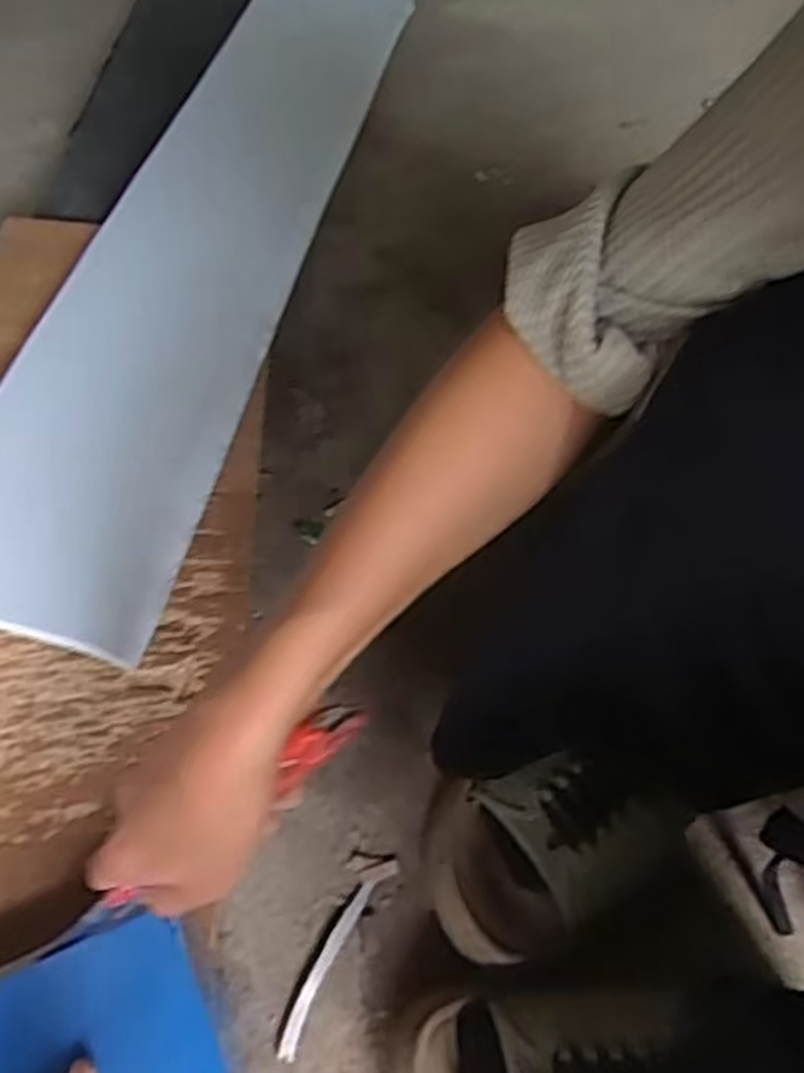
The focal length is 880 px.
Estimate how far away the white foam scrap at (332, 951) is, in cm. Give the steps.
Opposite edges: (387, 857), (276, 1058)
Physical size ≈ 12.5 cm
Size in the image = sqrt((387 - 276)^2 + (1058 - 857)^2) = 230 px
Depth = focal length * physical size / size in the image = 880 * 12.5 / 230 = 47.8 cm
